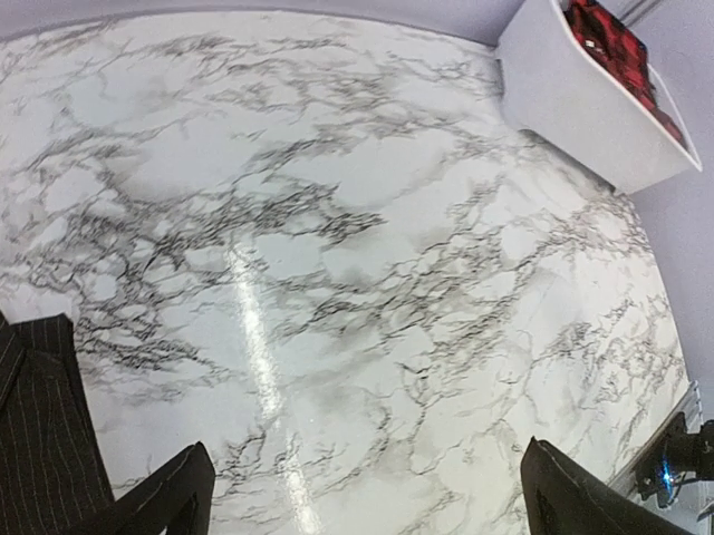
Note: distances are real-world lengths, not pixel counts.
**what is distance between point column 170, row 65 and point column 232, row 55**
0.071 m

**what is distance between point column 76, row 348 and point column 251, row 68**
0.325 m

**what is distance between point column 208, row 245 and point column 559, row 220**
0.434 m

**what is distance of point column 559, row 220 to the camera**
0.464 m

